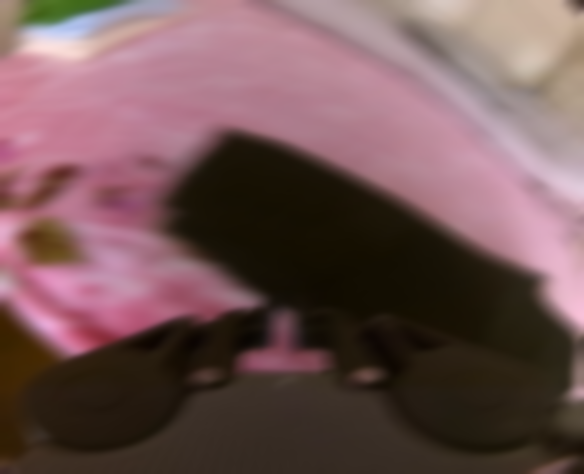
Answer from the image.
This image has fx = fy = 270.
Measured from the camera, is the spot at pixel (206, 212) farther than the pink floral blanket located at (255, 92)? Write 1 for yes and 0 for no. 0
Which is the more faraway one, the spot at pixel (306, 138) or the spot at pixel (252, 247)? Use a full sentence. Looking at the spot at pixel (306, 138) and the spot at pixel (252, 247), the one further back is the spot at pixel (306, 138).
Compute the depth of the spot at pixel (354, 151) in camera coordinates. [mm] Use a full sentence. Measured from the camera, the spot at pixel (354, 151) is 370 millimeters away.
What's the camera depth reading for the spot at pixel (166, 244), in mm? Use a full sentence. In this image, the depth of the spot at pixel (166, 244) is roughly 197 millimeters.
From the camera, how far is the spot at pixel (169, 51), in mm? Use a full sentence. Looking through the camera, the spot at pixel (169, 51) is about 350 millimeters away.
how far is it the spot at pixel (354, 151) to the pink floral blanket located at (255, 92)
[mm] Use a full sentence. From the spot at pixel (354, 151) to the pink floral blanket located at (255, 92) it is 168 millimeters.
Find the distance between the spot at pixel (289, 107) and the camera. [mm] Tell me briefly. The spot at pixel (289, 107) sits 368 millimeters from the camera.
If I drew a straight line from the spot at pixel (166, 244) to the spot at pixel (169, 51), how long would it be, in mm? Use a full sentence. A straight line from the spot at pixel (166, 244) to the spot at pixel (169, 51) would be 365 millimeters long.
